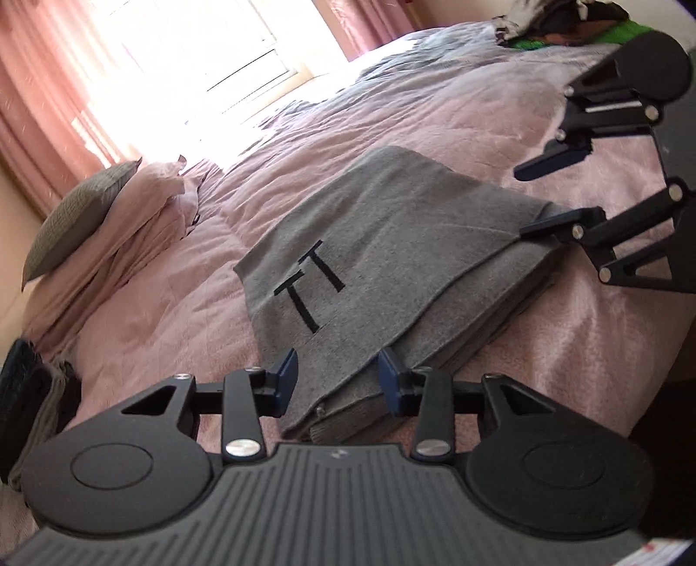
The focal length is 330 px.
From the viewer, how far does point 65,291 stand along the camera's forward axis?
2.118ft

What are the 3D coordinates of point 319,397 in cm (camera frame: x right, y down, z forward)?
(-1.0, 6.4, 15.8)

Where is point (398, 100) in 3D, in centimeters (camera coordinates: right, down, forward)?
(12.1, -35.0, 58.2)

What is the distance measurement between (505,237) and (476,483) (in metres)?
0.156

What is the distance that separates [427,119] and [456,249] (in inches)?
13.43

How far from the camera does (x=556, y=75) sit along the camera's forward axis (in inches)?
13.29

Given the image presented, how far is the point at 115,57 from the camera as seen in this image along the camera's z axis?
1.217 meters

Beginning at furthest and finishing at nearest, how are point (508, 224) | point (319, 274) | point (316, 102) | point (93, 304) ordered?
point (316, 102) → point (93, 304) → point (319, 274) → point (508, 224)

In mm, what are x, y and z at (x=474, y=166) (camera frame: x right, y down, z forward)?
(131, -103, 282)

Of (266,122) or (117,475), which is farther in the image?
(266,122)

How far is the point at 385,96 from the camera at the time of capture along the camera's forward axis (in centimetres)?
65.6

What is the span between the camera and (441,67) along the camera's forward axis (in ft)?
2.091

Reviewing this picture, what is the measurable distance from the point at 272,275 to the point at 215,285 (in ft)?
0.558

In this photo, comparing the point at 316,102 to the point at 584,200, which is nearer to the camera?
the point at 584,200

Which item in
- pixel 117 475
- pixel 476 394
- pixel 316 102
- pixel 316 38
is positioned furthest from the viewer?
pixel 316 38

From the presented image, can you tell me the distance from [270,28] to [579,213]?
303.4 cm

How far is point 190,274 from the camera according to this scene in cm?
48.3

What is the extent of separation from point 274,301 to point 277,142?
2.299ft

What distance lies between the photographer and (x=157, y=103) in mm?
1480

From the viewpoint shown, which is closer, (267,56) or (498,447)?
(498,447)

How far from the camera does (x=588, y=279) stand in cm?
13.7

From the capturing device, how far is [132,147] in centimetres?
151.9

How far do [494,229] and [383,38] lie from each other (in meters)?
2.242
